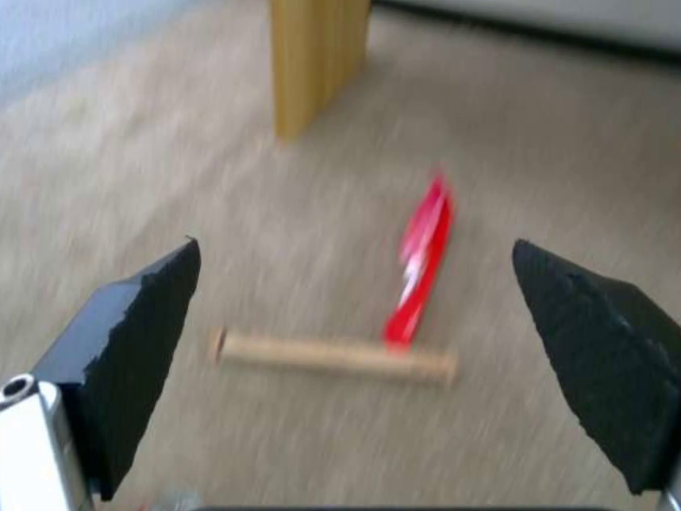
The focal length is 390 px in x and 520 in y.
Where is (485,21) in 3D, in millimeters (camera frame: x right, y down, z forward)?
(389, -476, 1035)

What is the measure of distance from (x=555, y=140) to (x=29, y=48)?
4.055 feet

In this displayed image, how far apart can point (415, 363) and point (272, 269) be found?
0.670ft

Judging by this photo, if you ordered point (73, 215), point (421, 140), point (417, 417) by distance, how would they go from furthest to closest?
1. point (421, 140)
2. point (73, 215)
3. point (417, 417)

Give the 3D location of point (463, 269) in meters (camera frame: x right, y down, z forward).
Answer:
(0.161, 0.014, 0.504)

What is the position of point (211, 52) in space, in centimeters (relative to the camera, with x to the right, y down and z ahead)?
(-32.2, -37.8, 92.9)

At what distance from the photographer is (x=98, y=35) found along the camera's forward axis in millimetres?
993

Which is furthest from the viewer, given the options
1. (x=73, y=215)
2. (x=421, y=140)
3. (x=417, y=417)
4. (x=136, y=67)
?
(x=136, y=67)

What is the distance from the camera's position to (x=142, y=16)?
1.094 metres

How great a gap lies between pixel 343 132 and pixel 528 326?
408 mm

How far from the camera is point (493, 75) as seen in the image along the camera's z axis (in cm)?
88.6

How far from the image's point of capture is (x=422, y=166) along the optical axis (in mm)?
648

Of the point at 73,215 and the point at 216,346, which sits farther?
the point at 73,215

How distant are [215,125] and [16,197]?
32.6cm

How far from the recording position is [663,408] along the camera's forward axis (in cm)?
7.4

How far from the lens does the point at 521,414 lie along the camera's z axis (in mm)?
384

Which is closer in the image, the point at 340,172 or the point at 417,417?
the point at 417,417

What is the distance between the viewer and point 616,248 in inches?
21.07

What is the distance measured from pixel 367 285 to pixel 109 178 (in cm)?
44.7

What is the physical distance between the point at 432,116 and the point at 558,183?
24.7cm

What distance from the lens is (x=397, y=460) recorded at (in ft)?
1.156

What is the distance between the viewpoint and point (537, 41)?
1.010 metres

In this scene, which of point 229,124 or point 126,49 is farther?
point 126,49
